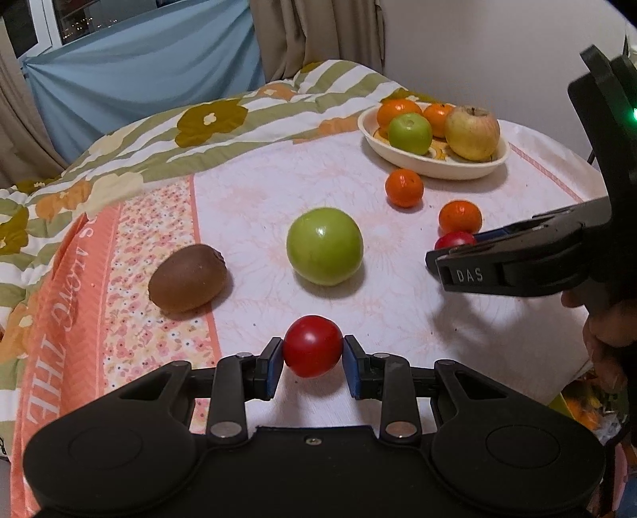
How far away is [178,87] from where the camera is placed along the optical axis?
44.20 inches

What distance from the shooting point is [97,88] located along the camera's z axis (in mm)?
911

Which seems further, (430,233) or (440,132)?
(440,132)

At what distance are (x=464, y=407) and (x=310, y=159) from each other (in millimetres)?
332

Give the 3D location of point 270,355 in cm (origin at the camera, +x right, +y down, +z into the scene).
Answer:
(-1.8, 3.3, 12.1)

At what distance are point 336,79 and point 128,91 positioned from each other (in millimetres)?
991

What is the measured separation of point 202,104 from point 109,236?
0.835 meters

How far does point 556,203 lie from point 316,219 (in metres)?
0.314

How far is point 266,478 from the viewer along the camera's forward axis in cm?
4.7

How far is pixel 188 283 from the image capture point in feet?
0.661

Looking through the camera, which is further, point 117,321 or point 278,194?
point 278,194

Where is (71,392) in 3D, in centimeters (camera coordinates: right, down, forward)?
(-18.7, 8.9, 15.9)

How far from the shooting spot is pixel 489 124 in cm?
26.4

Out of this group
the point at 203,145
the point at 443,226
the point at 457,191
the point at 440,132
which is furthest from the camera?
the point at 203,145

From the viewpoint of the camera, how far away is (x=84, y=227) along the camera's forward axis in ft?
0.998

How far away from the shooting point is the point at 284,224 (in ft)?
0.894

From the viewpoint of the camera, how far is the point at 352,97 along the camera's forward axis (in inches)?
32.74

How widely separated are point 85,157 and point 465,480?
1.462 metres

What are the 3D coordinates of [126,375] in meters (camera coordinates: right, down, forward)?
(-0.144, 0.075, 0.186)

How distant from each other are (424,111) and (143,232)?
391 millimetres

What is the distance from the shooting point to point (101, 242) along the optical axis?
29.0cm

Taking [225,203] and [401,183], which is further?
[225,203]

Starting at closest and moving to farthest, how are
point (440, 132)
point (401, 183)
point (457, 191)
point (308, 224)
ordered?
point (308, 224) → point (401, 183) → point (457, 191) → point (440, 132)
